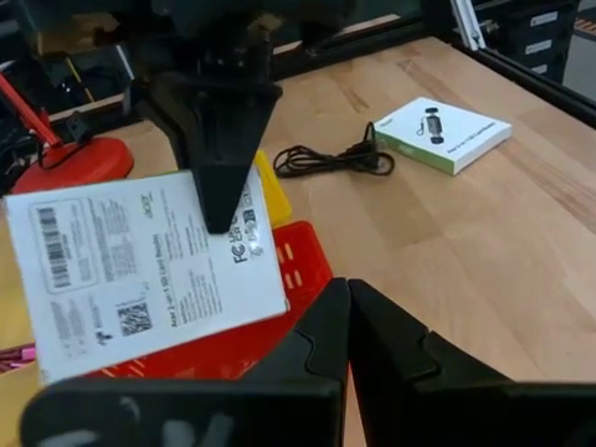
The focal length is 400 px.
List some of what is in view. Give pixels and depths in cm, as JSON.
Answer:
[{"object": "white printed packet", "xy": [142, 268], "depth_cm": 19.1}]

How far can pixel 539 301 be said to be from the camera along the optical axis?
0.817 feet

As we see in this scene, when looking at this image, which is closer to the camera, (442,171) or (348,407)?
(348,407)

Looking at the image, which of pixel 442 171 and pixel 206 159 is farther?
pixel 442 171

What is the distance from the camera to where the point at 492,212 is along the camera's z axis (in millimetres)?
319

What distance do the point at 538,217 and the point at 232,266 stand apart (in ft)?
0.784

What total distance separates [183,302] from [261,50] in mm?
128

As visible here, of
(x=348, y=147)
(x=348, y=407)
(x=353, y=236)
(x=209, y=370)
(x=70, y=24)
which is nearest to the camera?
(x=70, y=24)

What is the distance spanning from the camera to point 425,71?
1.832 ft

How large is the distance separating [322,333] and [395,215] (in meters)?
0.284

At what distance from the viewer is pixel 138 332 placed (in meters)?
0.189

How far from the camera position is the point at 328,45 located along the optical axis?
0.666 m

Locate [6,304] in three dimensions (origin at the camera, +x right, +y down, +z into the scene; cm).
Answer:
(-26.7, 7.5, 37.0)

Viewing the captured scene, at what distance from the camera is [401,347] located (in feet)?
0.218

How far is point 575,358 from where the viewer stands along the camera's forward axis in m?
0.217

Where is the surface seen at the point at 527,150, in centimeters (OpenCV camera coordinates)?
(21.4, -6.8, 37.0)

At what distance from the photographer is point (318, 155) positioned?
422mm

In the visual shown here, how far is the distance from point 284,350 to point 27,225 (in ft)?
0.524
